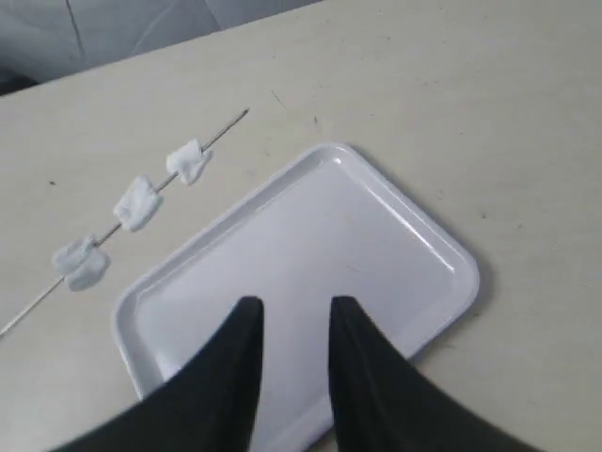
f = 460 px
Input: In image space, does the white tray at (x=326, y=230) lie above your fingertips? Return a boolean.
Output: true
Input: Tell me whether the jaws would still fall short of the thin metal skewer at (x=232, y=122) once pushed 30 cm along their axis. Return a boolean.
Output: true
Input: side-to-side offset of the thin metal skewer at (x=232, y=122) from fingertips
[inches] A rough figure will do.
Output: left 3 in
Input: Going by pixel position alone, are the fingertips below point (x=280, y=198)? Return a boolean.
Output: true
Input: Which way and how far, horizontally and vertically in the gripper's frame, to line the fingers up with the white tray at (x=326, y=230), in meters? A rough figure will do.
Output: right 0.03 m, down 0.08 m
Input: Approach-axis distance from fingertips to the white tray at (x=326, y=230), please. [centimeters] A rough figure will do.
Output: about 26 cm
